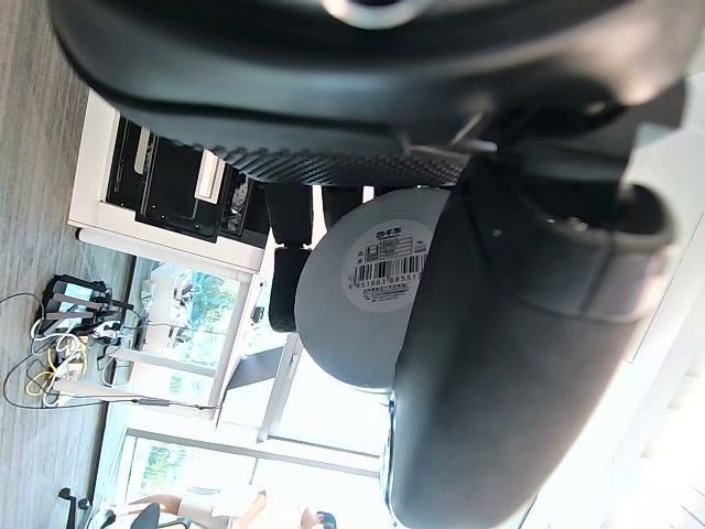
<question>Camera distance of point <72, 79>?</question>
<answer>roughly 109.5cm</answer>
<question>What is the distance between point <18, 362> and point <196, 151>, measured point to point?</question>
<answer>roughly 108.7cm</answer>
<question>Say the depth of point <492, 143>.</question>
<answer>roughly 4.8cm</answer>
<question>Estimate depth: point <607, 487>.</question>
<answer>roughly 151.5cm</answer>
